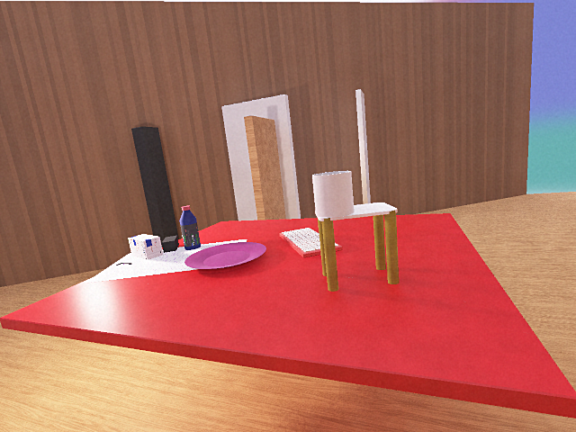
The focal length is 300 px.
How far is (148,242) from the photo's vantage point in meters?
1.086

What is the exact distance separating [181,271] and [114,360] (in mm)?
1024

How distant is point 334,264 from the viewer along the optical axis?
671mm

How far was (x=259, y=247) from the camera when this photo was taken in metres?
1.028

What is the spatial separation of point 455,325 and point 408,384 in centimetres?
15.6

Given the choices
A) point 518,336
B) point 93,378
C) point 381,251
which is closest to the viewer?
point 518,336

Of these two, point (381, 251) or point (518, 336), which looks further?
point (381, 251)

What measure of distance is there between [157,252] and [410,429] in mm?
1058

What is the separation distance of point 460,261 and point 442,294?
0.662ft

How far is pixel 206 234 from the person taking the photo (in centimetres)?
139.1

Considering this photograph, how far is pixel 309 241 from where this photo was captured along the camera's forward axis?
1.033 meters

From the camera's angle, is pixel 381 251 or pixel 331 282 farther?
pixel 381 251

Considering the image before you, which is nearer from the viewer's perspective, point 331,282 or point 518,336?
point 518,336

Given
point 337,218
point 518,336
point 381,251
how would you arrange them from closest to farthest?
point 518,336
point 337,218
point 381,251

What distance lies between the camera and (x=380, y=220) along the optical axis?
74.4 centimetres

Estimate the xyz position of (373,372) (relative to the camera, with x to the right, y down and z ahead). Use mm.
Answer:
(121, 220, 429)

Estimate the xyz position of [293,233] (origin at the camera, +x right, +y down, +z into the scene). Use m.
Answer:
(0.022, 0.067, 1.161)

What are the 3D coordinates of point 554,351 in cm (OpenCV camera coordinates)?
(112.0, 56.9, 127.8)

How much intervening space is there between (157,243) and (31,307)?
1.303ft

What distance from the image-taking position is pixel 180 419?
3.765ft

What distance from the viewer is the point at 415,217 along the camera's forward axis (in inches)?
49.86

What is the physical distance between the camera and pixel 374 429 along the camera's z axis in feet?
3.338

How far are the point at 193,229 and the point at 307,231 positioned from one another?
430mm
